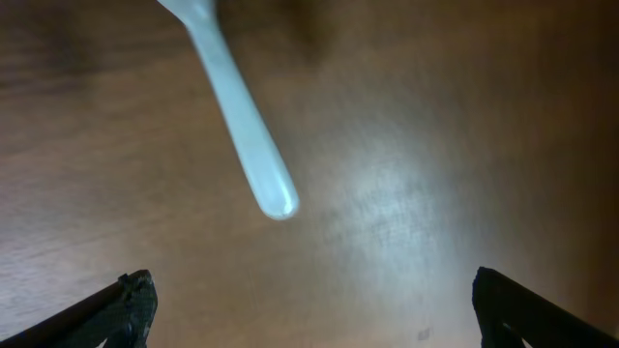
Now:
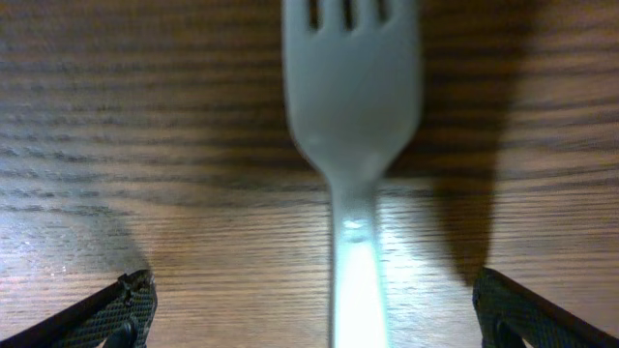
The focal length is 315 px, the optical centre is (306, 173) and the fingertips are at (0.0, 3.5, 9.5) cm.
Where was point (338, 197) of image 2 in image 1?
[196, 35]
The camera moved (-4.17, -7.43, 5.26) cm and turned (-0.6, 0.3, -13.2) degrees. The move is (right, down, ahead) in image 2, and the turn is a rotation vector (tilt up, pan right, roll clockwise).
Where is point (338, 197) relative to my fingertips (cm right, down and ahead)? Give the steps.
Same point in image 1: (196, 35)
Lens distortion: small
Without the rotation = (196, 35) rotated by (0.6, -0.3, 13.2) degrees = (229, 9)
Parallax in y = 9 − 197 = -188 px
Pixels from centre = 9 − 173 = -164 px
Depth = (focal length × move down − pixels from centre × move ahead) ÷ parallax = (315 × (-7.43) − (-164) × 5.26) ÷ (-188) = (-2340.45 − (-862.64)) ÷ (-188) = -1477.81 ÷ (-188) = 7.9 cm
Right of the camera = (x − centre x) × depth ÷ focal length = (338 − 306) × 7.9 ÷ 315 = 0.8 cm
Down from the camera = (y − centre y) × depth ÷ focal length = (197 − 173) × 7.9 ÷ 315 = 0.6 cm
Offset = (right, down, depth) − fingertips = (0.8, 0.6, 7.9) − (0.0, 3.5, 9.5) = (0.8, -2.9, -1.6) cm
Would closing now pinch that exact spot? no
